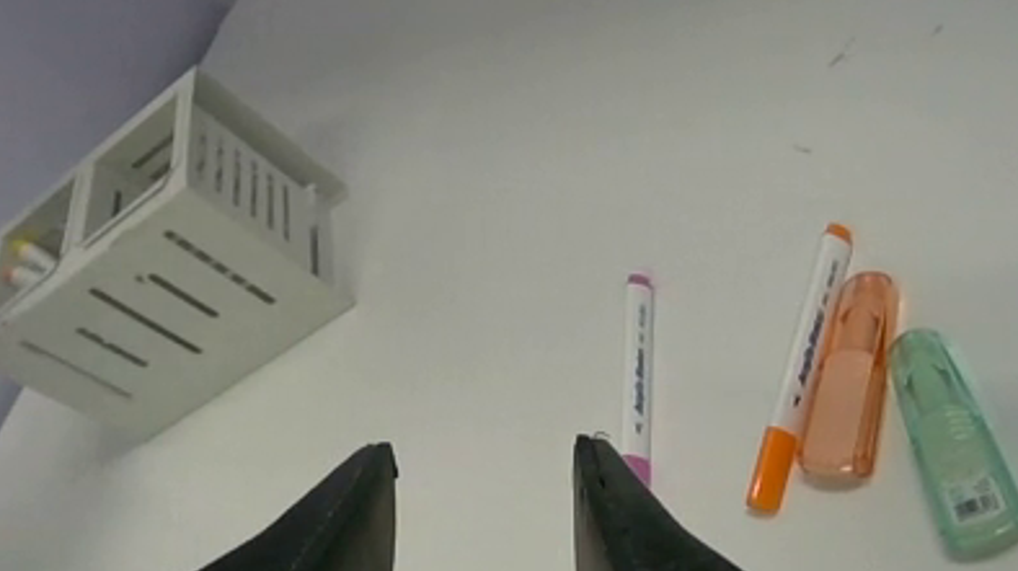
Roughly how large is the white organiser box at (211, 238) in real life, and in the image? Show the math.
Actual span ~ 21.6 cm
Edge pixels: (38, 392), (305, 155)
Span in pixels = sqrt((305 - 38)**2 + (392 - 155)**2) = 357 px
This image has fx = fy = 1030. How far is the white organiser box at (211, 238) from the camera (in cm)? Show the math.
Depth = focal length * actual span / span in pixels = 1030 * 21.6 / 357 = 62.3 cm
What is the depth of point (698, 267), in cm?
45.6
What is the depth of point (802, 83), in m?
0.47
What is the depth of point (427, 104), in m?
0.66
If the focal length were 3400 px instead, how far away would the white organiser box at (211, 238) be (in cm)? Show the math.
Depth = focal length * actual span / span in pixels = 3400 * 21.6 / 357 = 205.7 cm
